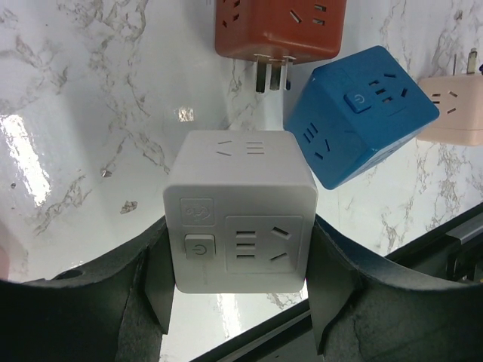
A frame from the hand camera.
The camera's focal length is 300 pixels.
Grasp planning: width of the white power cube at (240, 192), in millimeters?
58 millimeters.
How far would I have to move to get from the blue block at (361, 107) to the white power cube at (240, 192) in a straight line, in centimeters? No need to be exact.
9 centimeters.
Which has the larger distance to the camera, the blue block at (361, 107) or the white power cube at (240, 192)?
The blue block.
